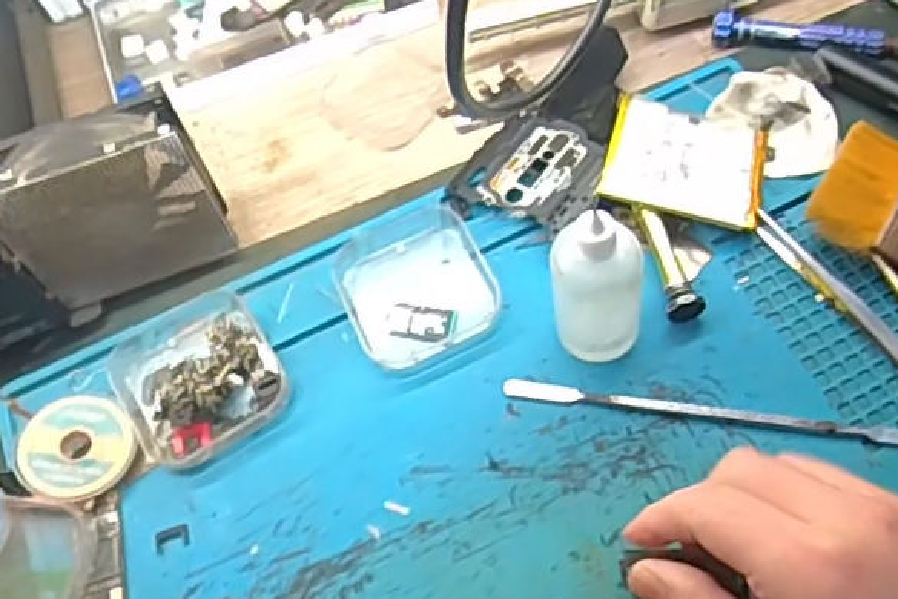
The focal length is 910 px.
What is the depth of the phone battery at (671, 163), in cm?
41.7
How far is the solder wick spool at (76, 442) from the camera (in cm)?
37.2
